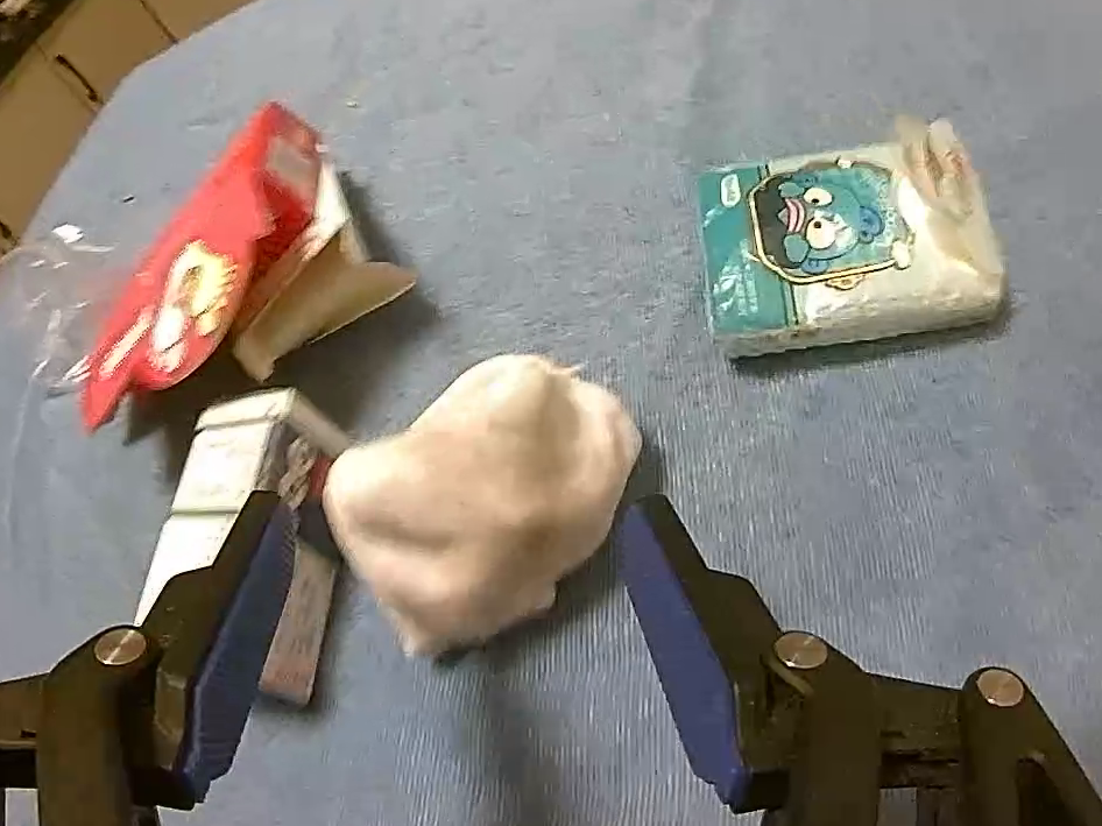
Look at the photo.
To get the white tissue sliding away from the red packet at (179,302), which side of it do I hit, right or left, camera view?
Left.
Drawing a vertical line through the white tissue, how many of the red packet at (179,302) and the white tissue lie strictly to its right in the picture: one or none?
None.
If a depth map placed the red packet at (179,302) at the distance where the white tissue really is, would the mapped distance for the red packet at (179,302) be too high or too low?
Too low.
Treating the picture as a map oriented with north at the top, which is further south: the white tissue or the red packet at (179,302)?
The white tissue.
Cutting away the image from the top down, is the red packet at (179,302) gone before the white tissue?
Yes.
